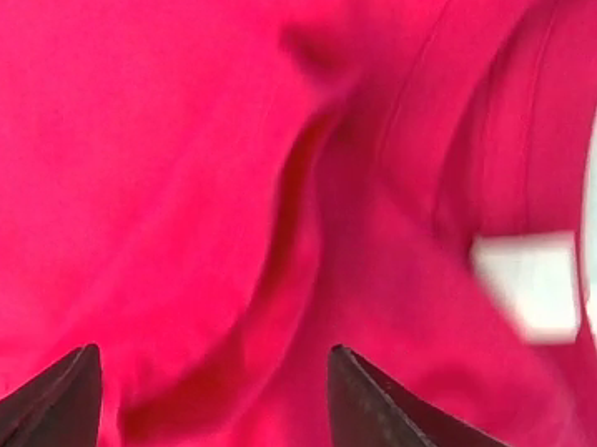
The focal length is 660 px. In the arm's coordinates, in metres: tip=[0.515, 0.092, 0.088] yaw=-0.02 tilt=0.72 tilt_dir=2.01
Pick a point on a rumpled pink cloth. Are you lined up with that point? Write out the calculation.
Rumpled pink cloth: pixel (5, 125)
Where the gripper would land if it went straight down: (277, 304)
Offset right in the picture ≈ -0.105 m
Offset up in the picture ≈ 0.053 m
Picture right, in the arm's axes = (cos(yaw), sin(yaw)) = (cos(-0.02), sin(-0.02)) = (1.000, -0.020)
Picture up, in the arm's axes = (-sin(yaw), cos(yaw)) = (0.020, 1.000)
Move = offset right · picture right + offset up · picture up = -0.105 · (1.000, -0.020) + 0.053 · (0.020, 1.000) = (-0.104, 0.055) m
New position = tip + move = (0.515, 0.092) + (-0.104, 0.055) = (0.411, 0.147) m
Distance to move = √((-0.104)² + 0.055²) = 0.118 m
Lined up (within 0.02 m)? 0.118 ≥ 0.02, so no
